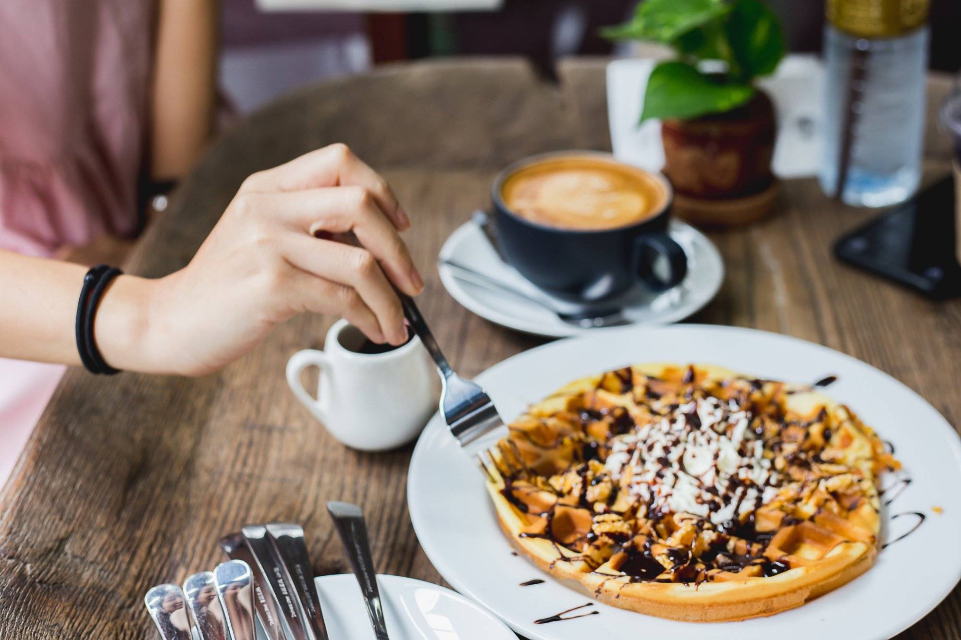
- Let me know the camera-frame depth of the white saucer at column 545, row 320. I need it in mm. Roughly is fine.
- Roughly 715 millimetres
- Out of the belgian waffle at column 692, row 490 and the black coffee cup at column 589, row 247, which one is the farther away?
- The black coffee cup
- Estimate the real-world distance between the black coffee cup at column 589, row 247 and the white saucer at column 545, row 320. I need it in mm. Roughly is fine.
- Roughly 47 millimetres
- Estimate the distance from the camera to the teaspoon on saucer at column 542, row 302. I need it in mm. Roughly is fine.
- Roughly 733 millimetres
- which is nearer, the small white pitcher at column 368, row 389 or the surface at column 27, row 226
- The small white pitcher at column 368, row 389
